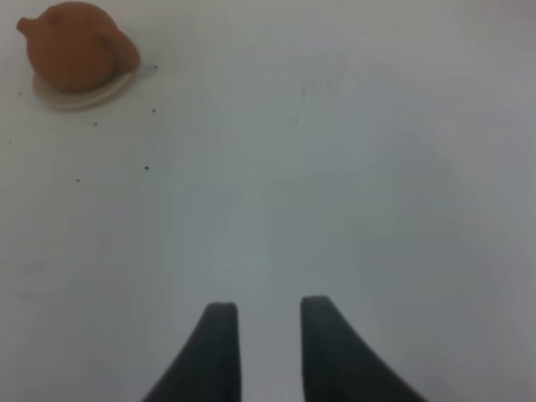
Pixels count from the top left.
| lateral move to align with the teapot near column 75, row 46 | left: 14.2 centimetres |
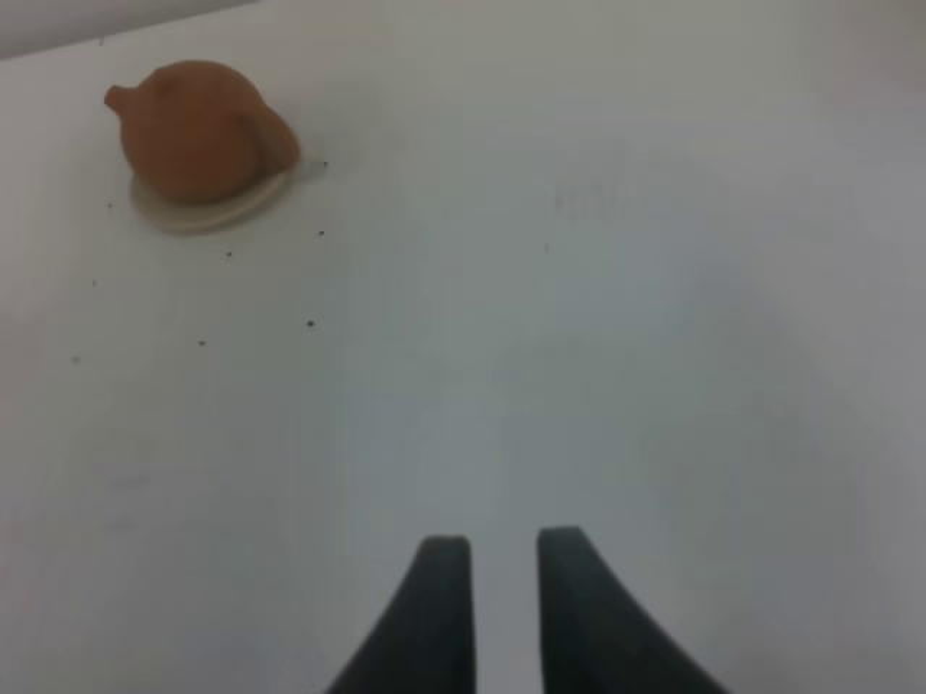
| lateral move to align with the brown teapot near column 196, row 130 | left: 14.3 centimetres |
